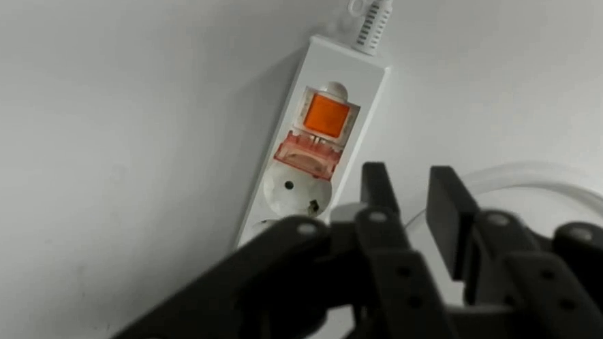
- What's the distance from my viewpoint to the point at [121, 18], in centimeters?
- Approximately 32.6 cm.
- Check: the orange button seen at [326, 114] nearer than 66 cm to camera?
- yep
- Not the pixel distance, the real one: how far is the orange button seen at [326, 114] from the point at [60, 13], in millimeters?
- That's roughly 193 mm.
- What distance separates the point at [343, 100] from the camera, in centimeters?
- Looks like 28.7 cm.
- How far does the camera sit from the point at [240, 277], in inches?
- Looks like 4.1 in.
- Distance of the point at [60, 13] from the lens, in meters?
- The camera is 0.333 m from the point at [60, 13].
